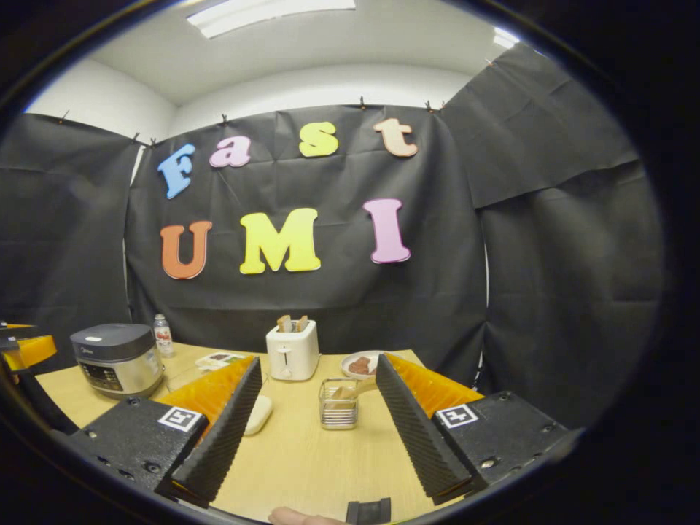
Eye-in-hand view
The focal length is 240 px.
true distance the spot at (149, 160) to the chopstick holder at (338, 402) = 1.713 m
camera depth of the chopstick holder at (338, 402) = 0.362 m
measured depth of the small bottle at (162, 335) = 0.620 m
